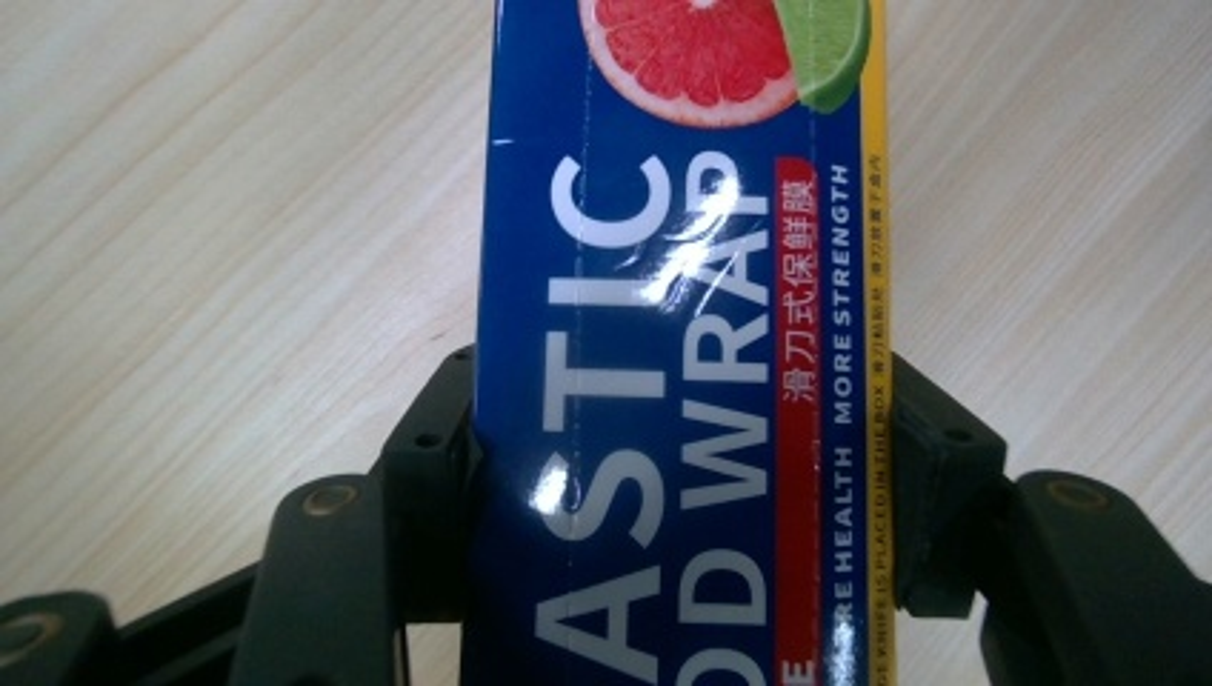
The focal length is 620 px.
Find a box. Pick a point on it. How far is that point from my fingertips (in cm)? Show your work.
Where the fingertips would meet: pixel (662, 378), depth ≈ 11.2 cm
Box: pixel (684, 544), depth ≈ 7.6 cm
Forward = object depth - fingertip depth = 7.6 - 11.2 = -3.6 cm
Right of the fingertips ≈ -0.1 cm
Down from the fingertips ≈ 1.8 cm
Total distance = √(forward² + right² + down²) = √((-3.6)² + (-0.1)² + 1.8²) = 4.0 cm
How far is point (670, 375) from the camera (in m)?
0.079
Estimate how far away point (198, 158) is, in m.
0.168
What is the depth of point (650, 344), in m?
0.079
